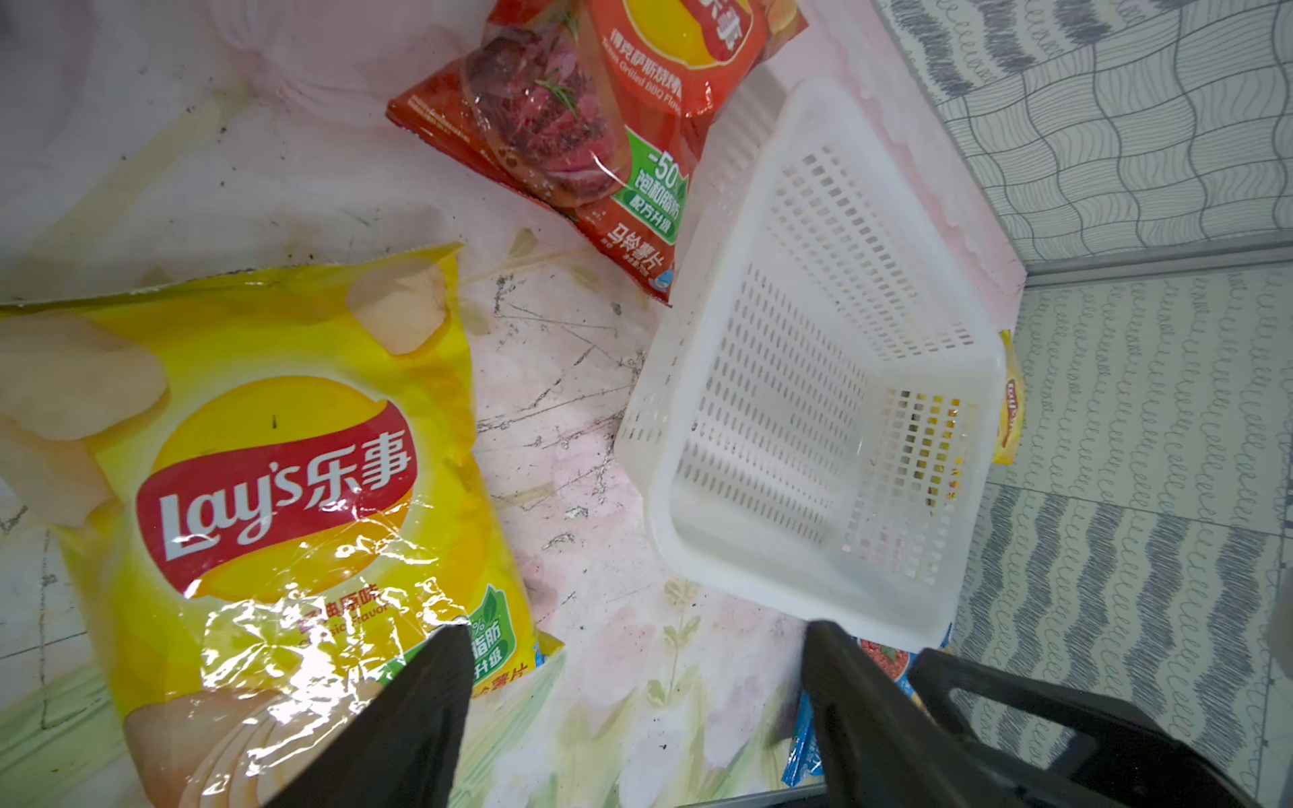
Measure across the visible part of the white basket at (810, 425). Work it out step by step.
Real size ≈ 26.8 cm
Edges: (762, 603), (894, 165)
Size in the image = sqrt((894 - 762)^2 + (603 - 165)^2) = 457 px
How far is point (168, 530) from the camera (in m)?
0.143
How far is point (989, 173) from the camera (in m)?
0.622
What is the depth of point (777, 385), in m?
0.393
